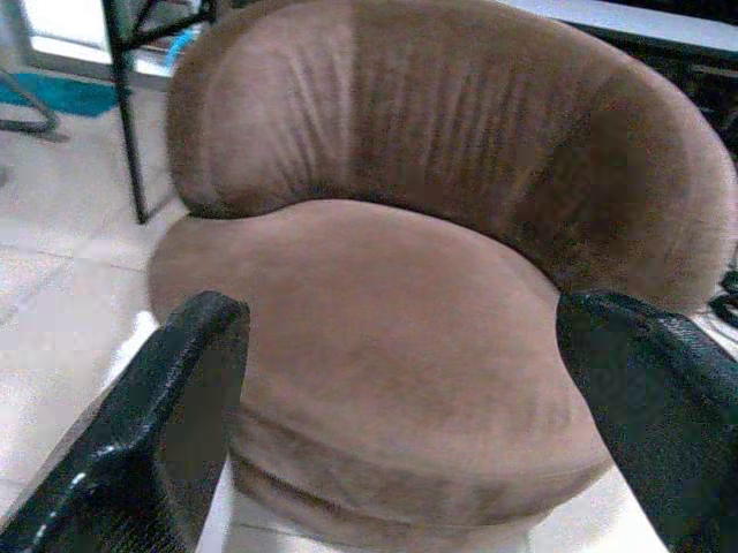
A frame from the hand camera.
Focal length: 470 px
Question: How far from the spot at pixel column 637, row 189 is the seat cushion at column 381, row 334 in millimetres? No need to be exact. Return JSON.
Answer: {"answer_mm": 419}

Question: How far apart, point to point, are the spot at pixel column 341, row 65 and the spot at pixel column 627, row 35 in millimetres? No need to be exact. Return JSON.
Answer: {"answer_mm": 556}

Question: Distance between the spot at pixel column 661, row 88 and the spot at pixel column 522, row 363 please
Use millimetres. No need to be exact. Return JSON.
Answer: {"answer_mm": 484}

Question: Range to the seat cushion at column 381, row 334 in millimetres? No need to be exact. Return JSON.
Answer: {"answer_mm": 584}

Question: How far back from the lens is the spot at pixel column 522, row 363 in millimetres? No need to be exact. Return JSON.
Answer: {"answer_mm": 594}

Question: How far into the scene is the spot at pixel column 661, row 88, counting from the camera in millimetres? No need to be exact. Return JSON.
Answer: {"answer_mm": 709}

